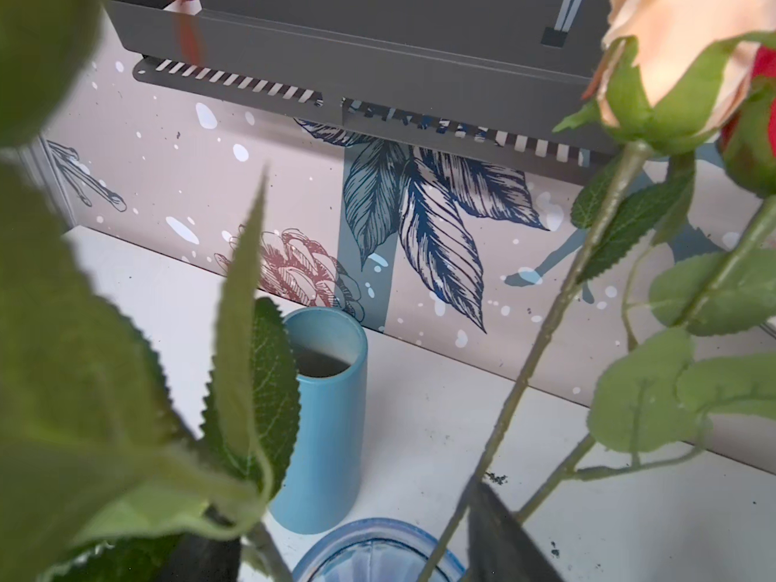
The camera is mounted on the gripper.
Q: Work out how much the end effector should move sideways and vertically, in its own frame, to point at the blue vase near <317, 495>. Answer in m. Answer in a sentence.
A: It's 0.030 meters to the left and 0.219 meters down in the gripper's frame.
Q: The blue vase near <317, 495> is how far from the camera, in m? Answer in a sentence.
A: The distance between the lens and the blue vase near <317, 495> is 0.335 meters.
